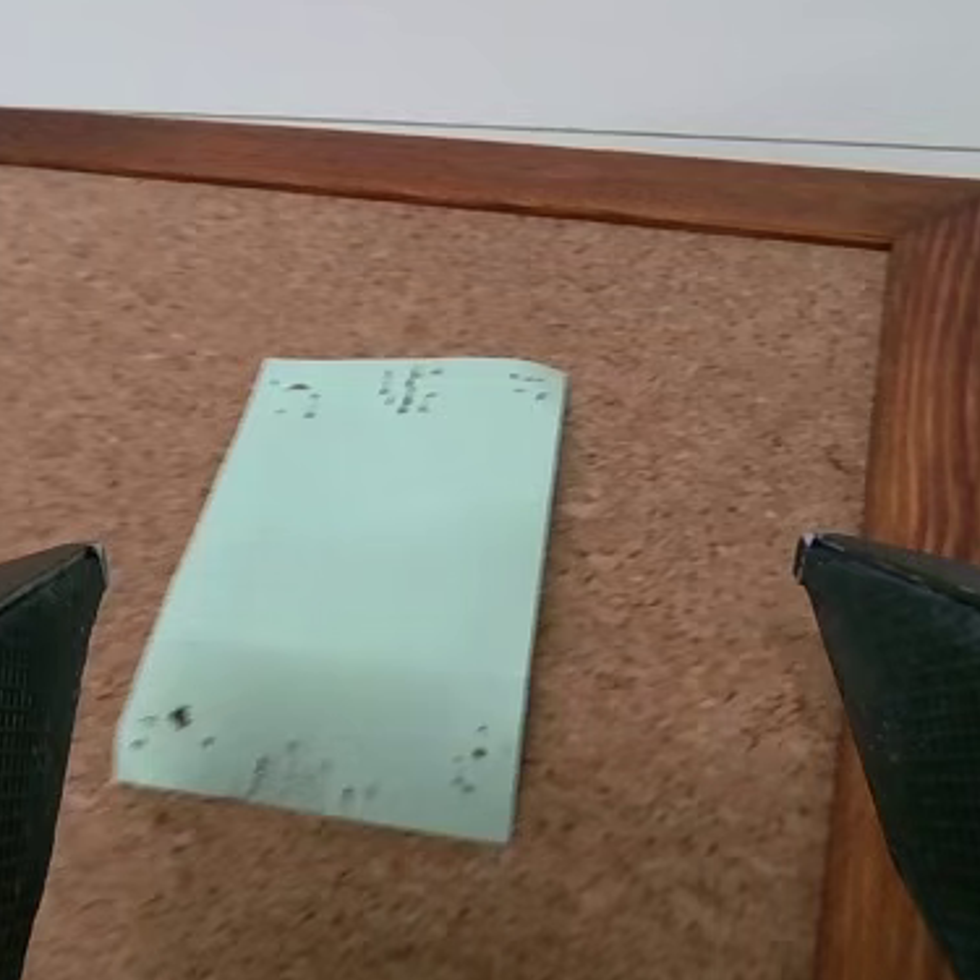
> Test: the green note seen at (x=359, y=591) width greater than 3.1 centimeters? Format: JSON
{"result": true}
